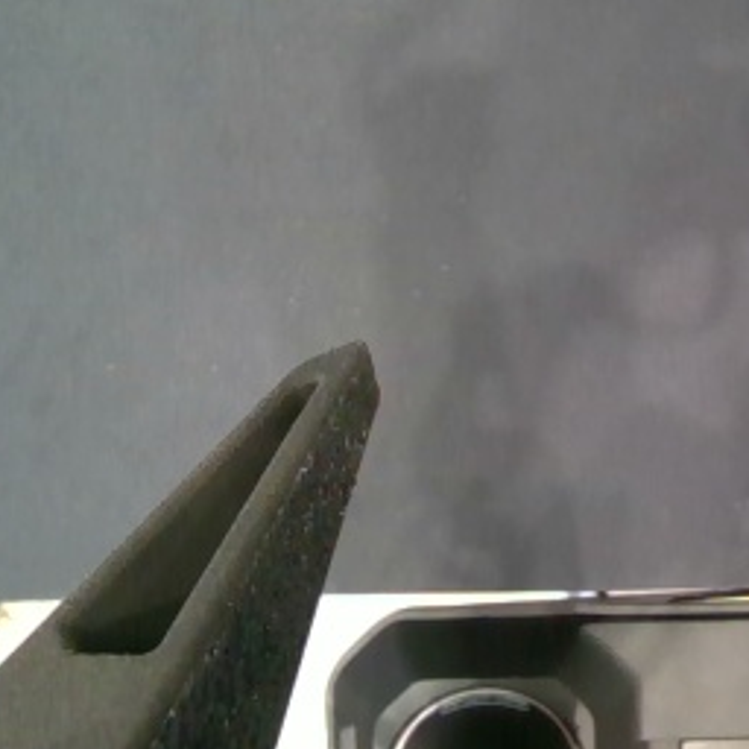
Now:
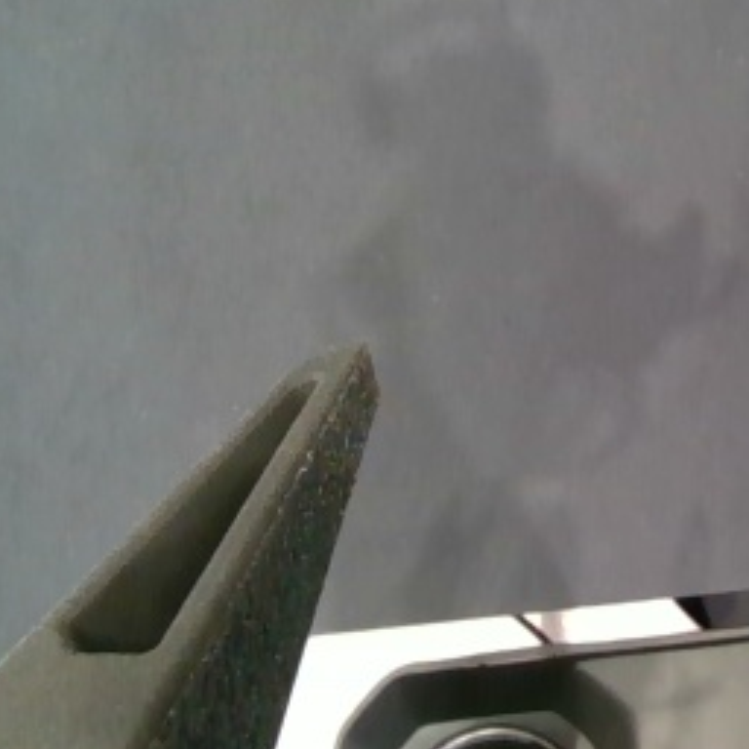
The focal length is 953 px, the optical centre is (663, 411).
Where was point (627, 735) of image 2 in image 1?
[630, 703]
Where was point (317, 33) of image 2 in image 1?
out of view
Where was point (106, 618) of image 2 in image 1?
on the gripper
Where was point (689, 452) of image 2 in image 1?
[725, 451]
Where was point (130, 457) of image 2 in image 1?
[98, 411]
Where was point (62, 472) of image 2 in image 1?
[25, 420]
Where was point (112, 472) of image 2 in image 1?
[80, 424]
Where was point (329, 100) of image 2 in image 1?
[322, 26]
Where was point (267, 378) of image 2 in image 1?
[250, 341]
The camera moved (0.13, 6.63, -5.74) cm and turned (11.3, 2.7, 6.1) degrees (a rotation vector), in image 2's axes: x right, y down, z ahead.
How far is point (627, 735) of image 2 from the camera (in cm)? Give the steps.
In image 1: (630, 703)
Lens distortion: small
Without the rotation = (630, 703) rotated by (-11.3, -2.7, -6.1) degrees = (625, 930)
Shift in y = 930 - 735 = 195 px
Pixels from centre = 930 - 411 = 519 px
Depth = (focal length × move down - pixels from centre × move ahead) / shift = (953 × 6.63 - 519 × (-5.74)) / 195 = (6318.39 - (-2979.06)) / 195 = 9297.45 / 195 = 47.7 cm
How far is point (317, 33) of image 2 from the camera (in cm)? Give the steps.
In image 1: out of view, so can't triangulate
Depth ≈ 32.4 cm
